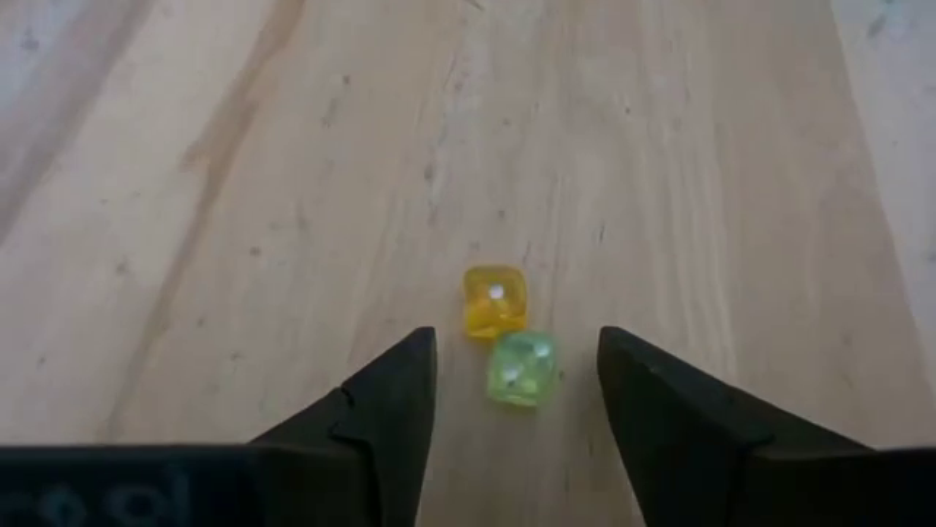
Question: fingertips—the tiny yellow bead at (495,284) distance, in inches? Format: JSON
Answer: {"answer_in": 0.6}

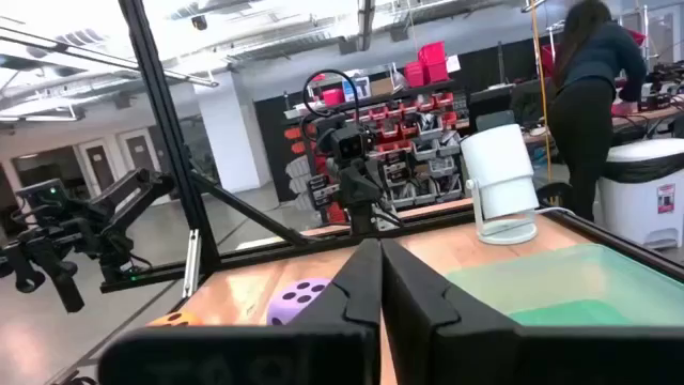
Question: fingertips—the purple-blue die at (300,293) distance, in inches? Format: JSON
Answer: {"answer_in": 13.0}

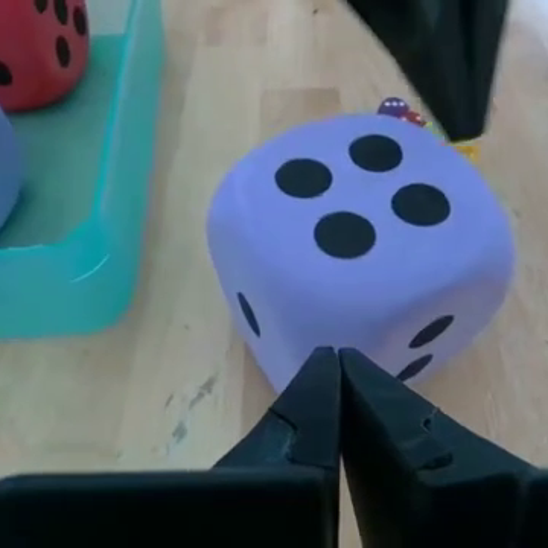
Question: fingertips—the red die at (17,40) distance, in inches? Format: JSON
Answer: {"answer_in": 10.1}

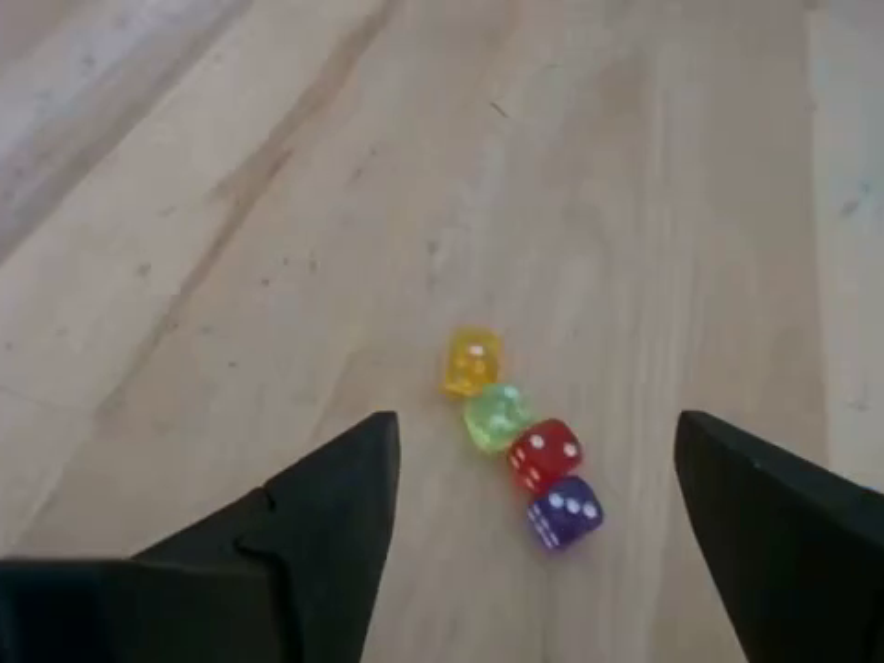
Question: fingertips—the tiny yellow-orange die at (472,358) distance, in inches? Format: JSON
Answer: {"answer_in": 2.0}

